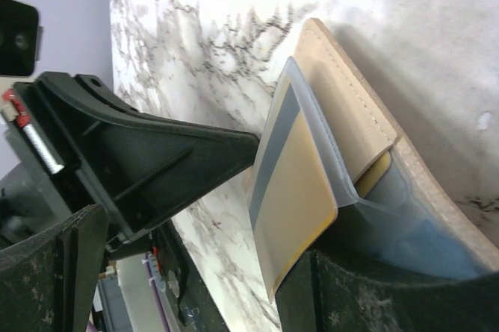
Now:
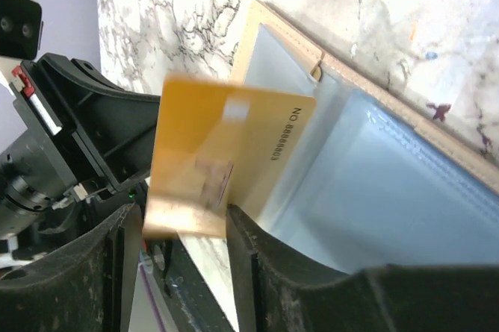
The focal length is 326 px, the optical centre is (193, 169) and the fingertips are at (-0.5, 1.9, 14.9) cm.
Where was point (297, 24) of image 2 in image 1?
[381, 66]
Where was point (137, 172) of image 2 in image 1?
[156, 219]
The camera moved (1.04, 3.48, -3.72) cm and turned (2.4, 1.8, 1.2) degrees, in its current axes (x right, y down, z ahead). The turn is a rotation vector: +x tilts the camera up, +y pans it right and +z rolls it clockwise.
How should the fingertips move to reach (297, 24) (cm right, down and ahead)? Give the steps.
In image 1: (381, 66)
Lens distortion: small
Corrected for the turn = (381, 66) rotated by (-2.4, -1.8, -1.2) degrees = (363, 79)
Parallax in x = 363 - 297 = 66 px
Pixels from centre = 363 - 193 = 170 px
Depth = (focal length * move right - pixels from centre * move ahead) / parallax = (326 * 1.04 - 170 * (-3.72)) / 66 = (339.04 - (-632.4)) / 66 = 971.44 / 66 = 14.7 cm
Right of the camera = (x - centre x) * depth / focal length = (297 - 193) * 14.7 / 326 = 4.7 cm
Down from the camera = (y - centre y) * depth / focal length = (24 - 169) * 14.7 / 326 = -6.5 cm
From the fingertips = (right, down, depth) - fingertips = (4.7, -6.5, 14.7) - (-0.5, 1.9, 14.9) = (5.2, -8.4, -0.2) cm
Between the fingers? no
